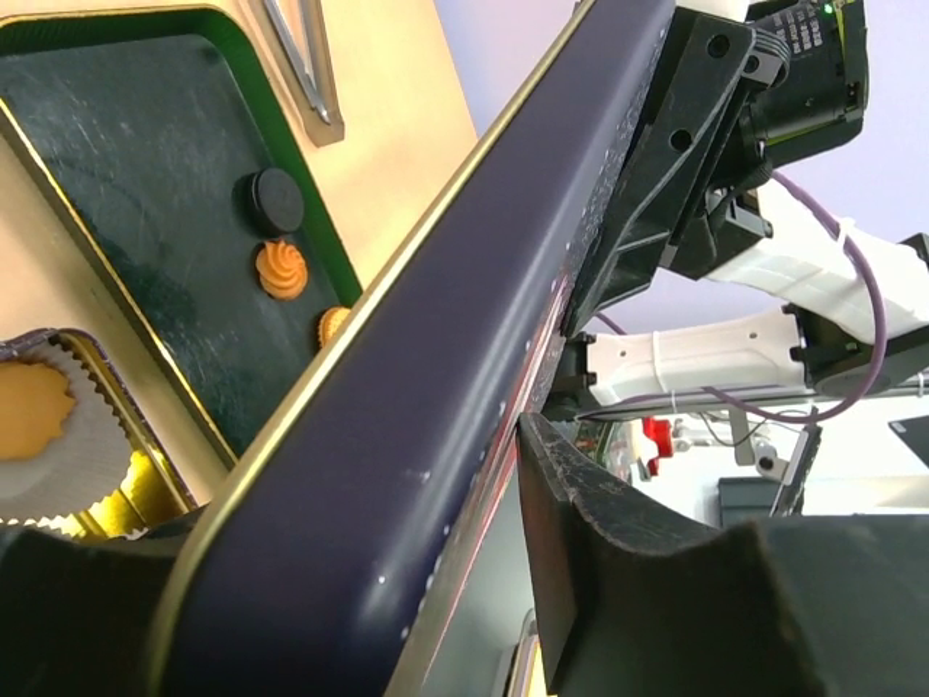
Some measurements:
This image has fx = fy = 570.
Operator: Does reaching the white pleated paper cup mean moving the hand left or right?
Robot: I'm going with left.
Operator: What lateral correction lines the TCP up with the orange swirl cookie at (282, 265) in cm?
Robot: Roughly 11.9 cm to the left for the orange swirl cookie at (282, 265).
Operator: Depth reading at the orange swirl cookie at (282, 265) in cm?
Robot: Looks like 38.2 cm.
Operator: How much more must the gripper move forward for its fingers to be level with the white pleated paper cup in cm?
Robot: Estimated 3.5 cm.
